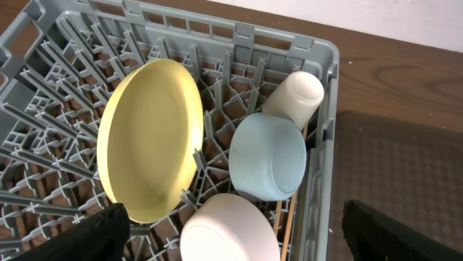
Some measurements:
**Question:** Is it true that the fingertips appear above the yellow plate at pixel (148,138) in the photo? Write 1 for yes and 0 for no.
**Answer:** 0.

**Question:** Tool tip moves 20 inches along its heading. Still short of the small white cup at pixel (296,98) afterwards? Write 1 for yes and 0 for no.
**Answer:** 0

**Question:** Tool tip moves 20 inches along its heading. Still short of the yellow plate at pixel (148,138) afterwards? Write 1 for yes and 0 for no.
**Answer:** 0

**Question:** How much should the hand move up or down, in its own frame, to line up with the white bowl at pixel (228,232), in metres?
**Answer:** For the arm to point straight at the white bowl at pixel (228,232), its up/down shift in the gripper's frame is 0.120 metres down.

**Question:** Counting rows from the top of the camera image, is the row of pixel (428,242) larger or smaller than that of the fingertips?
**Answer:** The row number is larger for pixel (428,242).

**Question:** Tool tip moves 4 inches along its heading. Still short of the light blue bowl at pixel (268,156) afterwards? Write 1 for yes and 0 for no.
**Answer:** 1

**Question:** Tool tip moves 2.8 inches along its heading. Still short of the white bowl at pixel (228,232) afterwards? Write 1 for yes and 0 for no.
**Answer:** 1

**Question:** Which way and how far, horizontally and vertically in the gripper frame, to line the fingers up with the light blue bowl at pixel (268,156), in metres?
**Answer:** The gripper should go 0.039 metres to the right and 0.068 metres down.

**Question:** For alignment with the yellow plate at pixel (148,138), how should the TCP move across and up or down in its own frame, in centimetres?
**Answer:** The alignment correction needed for the yellow plate at pixel (148,138) in the gripper's frame is 9.9 centimetres to the left and 5.7 centimetres down.

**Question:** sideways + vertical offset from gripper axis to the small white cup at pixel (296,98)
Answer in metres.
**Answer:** The alignment correction needed for the small white cup at pixel (296,98) in the gripper frame is 0.086 metres to the right and 0.028 metres down.

